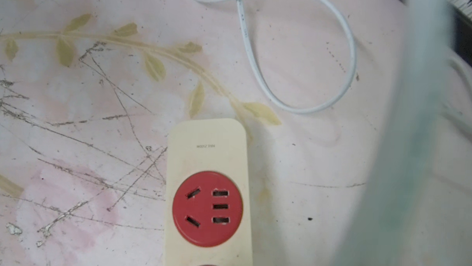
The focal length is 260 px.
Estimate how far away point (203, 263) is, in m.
0.130
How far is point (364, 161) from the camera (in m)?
0.166
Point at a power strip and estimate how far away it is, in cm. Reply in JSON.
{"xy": [207, 201], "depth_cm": 13.8}
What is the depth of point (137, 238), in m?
0.166
